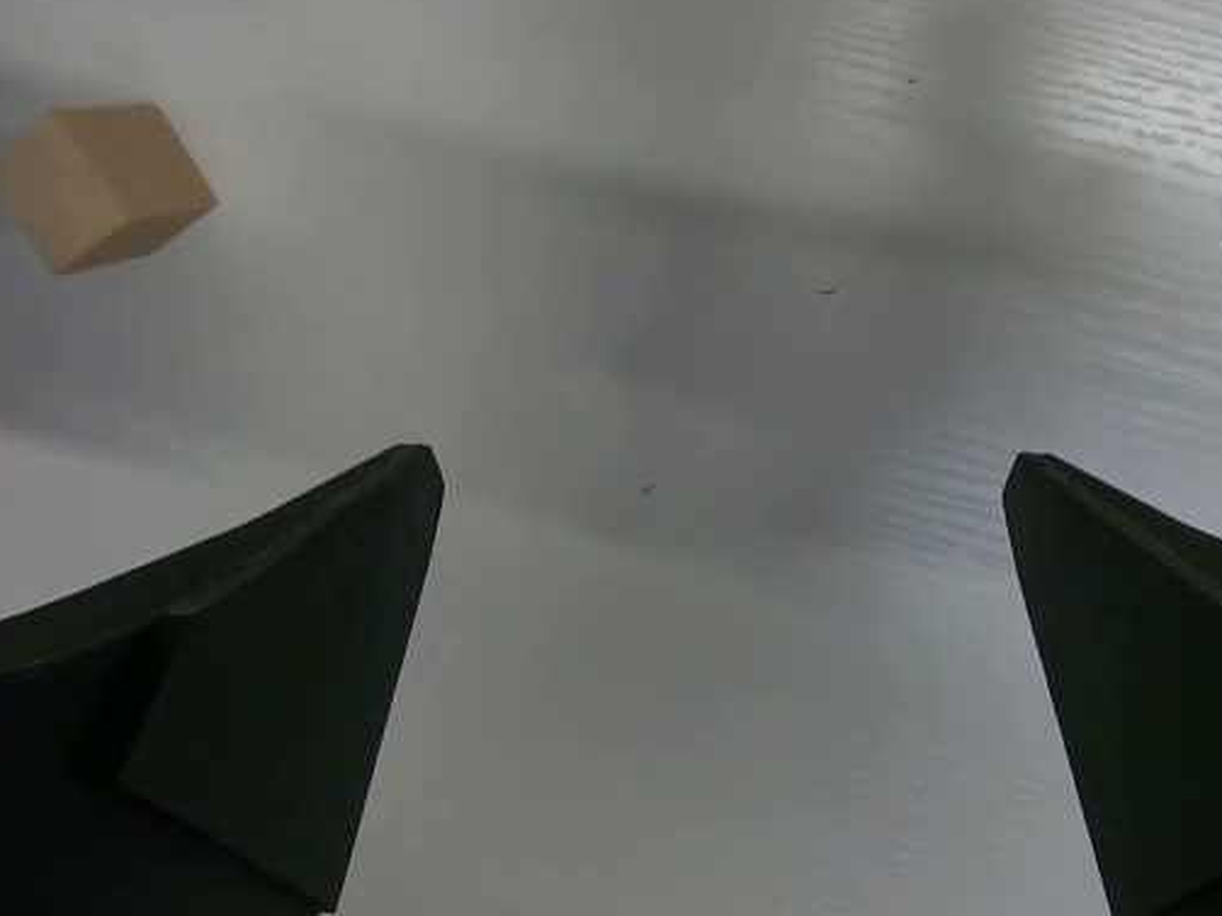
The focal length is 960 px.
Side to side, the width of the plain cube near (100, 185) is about 4.0 centimetres.
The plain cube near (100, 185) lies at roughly 22.0 centimetres from the camera.
